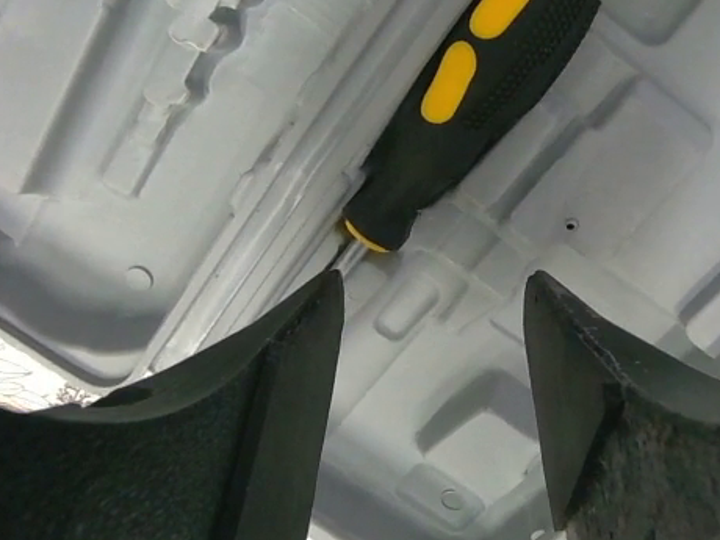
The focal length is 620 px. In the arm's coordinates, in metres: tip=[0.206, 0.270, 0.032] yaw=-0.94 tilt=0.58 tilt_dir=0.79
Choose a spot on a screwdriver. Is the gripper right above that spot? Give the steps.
Screwdriver: pixel (511, 44)
Spot straight below the gripper: (439, 255)
Offset right in the picture ≈ 0.018 m
Offset up in the picture ≈ 0.056 m
Picture right, in the arm's axes = (cos(yaw), sin(yaw)) = (cos(-0.94), sin(-0.94)) = (0.590, -0.808)
Picture up, in the arm's axes = (-sin(yaw), cos(yaw)) = (0.808, 0.590)
Move = offset right × picture right + offset up × picture up = 0.018 × (0.590, -0.808) + 0.056 × (0.808, 0.590) = (0.056, 0.018) m
New position = tip + move = (0.206, 0.270) + (0.056, 0.018) = (0.262, 0.288) m
Length of the move = √(0.056² + 0.018²) = 0.059 m
Lined up (within 0.02 m)? 0.059 ≥ 0.02, so no
